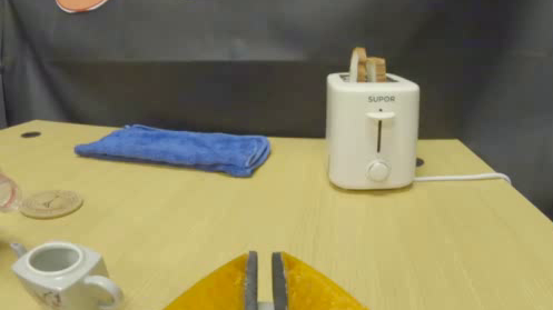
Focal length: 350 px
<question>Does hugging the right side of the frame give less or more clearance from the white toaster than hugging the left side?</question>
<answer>Less</answer>
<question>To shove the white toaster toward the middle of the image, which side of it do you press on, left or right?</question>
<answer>Right</answer>
